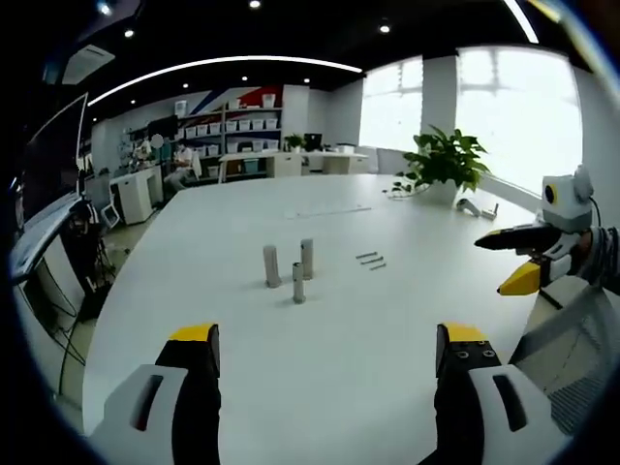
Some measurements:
Operator: As seen in the photo, which lies farther from the camera: pixel (161, 191) or pixel (188, 190)?
Robot: pixel (161, 191)
Operator: Need depth of pixel (380, 78) from the camera. (Unit: m)
Robot: around 3.208 meters
Operator: What distance separates pixel (441, 172) from the camera in m?
Robot: around 0.733 meters
Operator: Along the camera's depth axis, how much farther is pixel (167, 148) than pixel (294, 406) in m?
Robot: around 2.574 meters
Operator: What's the straight distance from pixel (161, 191) over to pixel (441, 172) in m?
Robot: around 4.220 meters
